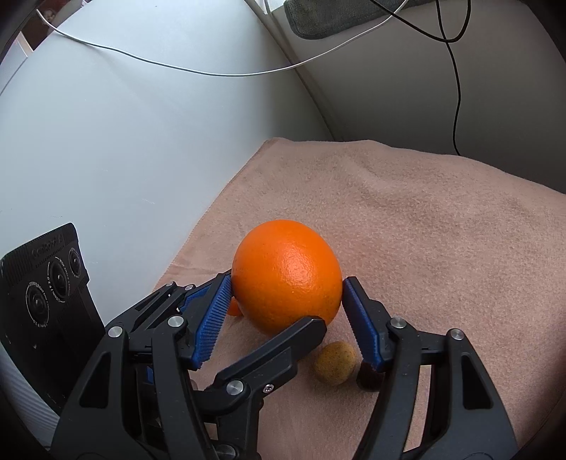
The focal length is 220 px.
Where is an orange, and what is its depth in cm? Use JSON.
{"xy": [286, 273], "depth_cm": 9.7}
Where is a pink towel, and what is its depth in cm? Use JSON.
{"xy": [442, 226], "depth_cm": 12.9}
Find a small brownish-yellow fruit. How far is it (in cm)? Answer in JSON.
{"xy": [335, 361], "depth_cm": 10.6}
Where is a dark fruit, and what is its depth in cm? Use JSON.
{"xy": [366, 379], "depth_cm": 9.5}
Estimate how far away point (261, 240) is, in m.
0.11
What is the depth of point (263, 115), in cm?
31.9
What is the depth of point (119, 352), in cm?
5.1
